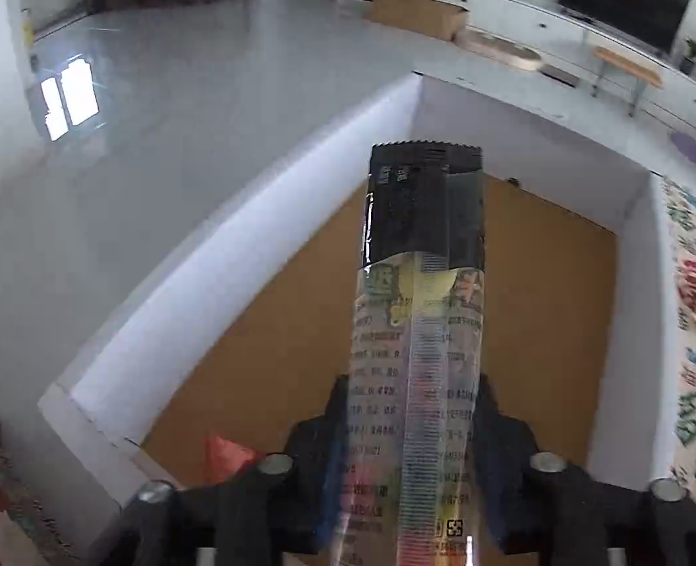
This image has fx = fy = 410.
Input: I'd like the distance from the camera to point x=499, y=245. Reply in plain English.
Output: Point x=499, y=245 lies at roughly 376 millimeters from the camera.
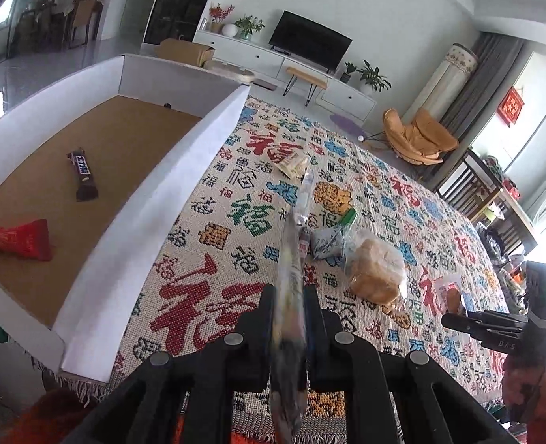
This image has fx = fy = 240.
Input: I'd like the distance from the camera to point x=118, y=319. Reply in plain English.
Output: Point x=118, y=319 lies at roughly 152 millimeters from the camera.
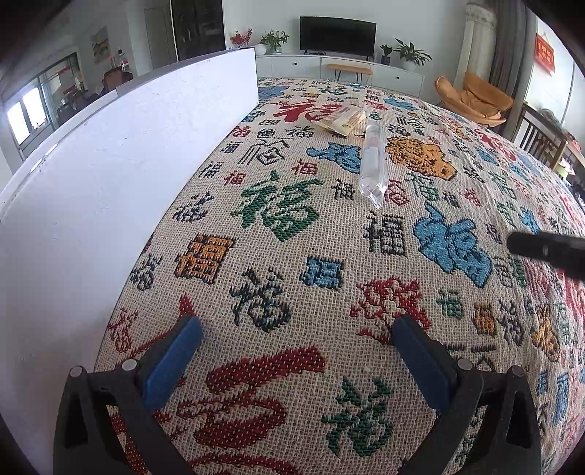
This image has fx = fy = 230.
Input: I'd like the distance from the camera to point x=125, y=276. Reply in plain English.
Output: Point x=125, y=276 lies at roughly 119 millimeters from the camera.
